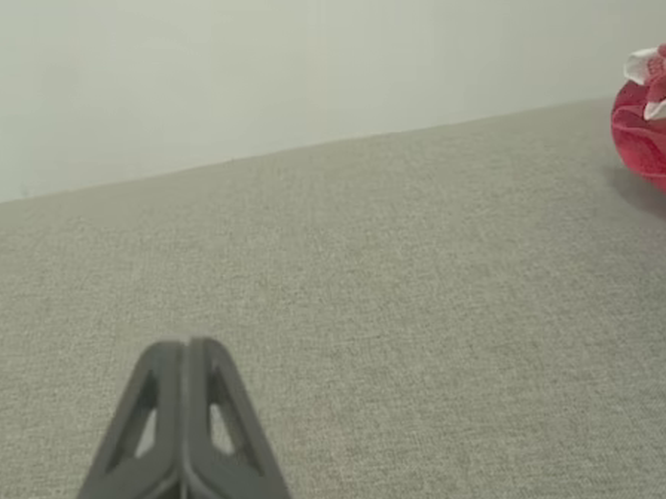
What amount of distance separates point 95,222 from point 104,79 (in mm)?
284

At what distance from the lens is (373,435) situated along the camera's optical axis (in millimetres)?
235

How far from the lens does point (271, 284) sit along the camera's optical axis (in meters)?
0.314

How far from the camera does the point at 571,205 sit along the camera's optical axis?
0.351m

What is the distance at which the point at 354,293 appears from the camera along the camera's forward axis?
0.998 feet

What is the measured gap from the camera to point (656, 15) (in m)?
0.666

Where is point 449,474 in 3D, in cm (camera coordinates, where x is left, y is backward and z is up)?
(-3.5, -22.2, -6.8)

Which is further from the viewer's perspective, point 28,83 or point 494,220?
point 28,83

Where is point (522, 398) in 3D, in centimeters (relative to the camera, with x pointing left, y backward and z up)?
(-6.0, -24.6, -4.9)

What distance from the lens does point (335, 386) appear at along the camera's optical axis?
25.5cm

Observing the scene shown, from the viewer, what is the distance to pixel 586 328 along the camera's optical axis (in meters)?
0.273

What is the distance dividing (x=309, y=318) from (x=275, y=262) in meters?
0.051

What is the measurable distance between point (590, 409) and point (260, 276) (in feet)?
0.475

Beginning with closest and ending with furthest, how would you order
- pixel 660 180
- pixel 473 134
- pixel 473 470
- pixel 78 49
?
pixel 473 470
pixel 660 180
pixel 473 134
pixel 78 49

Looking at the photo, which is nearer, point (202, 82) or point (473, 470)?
point (473, 470)

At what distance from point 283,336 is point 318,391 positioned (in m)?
0.036

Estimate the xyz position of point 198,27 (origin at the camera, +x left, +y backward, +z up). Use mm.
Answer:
(118, -637, 189)

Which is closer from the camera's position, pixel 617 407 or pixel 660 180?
pixel 617 407

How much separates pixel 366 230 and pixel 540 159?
109 mm

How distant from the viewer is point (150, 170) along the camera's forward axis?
687 millimetres

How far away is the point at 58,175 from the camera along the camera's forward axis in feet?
2.238

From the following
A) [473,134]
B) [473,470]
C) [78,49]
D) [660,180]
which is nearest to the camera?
[473,470]

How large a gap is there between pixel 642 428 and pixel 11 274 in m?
0.290
